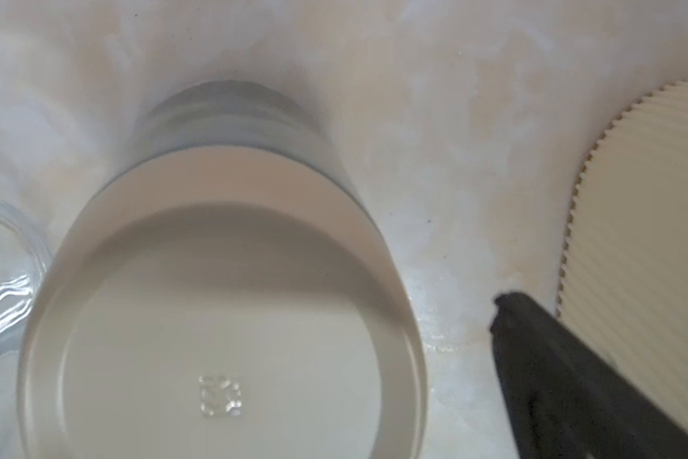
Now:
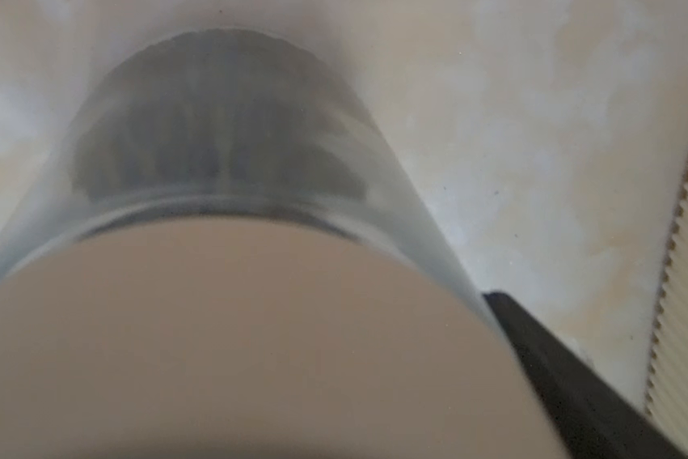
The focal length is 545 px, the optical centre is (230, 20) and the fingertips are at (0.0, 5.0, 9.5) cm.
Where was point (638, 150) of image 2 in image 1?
[532, 195]
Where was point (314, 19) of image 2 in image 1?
[299, 80]
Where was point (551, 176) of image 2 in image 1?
[469, 211]
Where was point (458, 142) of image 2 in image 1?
[401, 180]
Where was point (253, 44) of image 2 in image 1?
[256, 88]
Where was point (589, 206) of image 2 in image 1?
[498, 237]
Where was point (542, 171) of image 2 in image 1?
[462, 206]
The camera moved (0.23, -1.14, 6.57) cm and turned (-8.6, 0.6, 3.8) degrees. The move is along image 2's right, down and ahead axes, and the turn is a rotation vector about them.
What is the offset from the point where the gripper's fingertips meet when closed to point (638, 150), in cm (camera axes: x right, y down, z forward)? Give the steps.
Match in image 1: (532, 195)
Lens distortion: small
With the camera's turn undone = (532, 195) rotated by (8.6, -0.6, -3.8) degrees = (523, 88)
Shift in x = 523 - 638 = -115 px
Pixels from centre = 523 - 230 = 293 px
Depth = (focal length · move right - pixels from centre · move ahead) / shift = (545 · 0.23 - 293 · 6.57) / (-115) = (125.35 - 1925.01) / (-115) = -1799.66 / (-115) = 15.6 cm
Right of the camera ≈ 11.7 cm
Down from the camera ≈ 3.5 cm
Offset = (right, down, depth) - fingertips = (11.7, 3.5, 15.6) - (0.0, 5.0, 9.5) = (11.7, -1.5, 6.1) cm
Between the fingers? no
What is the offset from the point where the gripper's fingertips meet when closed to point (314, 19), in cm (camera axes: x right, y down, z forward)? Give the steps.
Match in image 1: (299, 80)
Lens distortion: small, but non-square pixels can throw off triangulation
Depth by eye ≈ 14.9 cm
Right of the camera = (x - centre x) · depth / focal length = (314 - 230) · 14.9 / 545 = 2.3 cm
Down from the camera = (y - centre y) · depth / focal length = (19 - 20) · 14.9 / 545 = 0.0 cm
Offset = (right, down, depth) - fingertips = (2.3, 0.0, 14.9) - (0.0, 5.0, 9.5) = (2.3, -5.0, 5.4) cm
Between the fingers? no
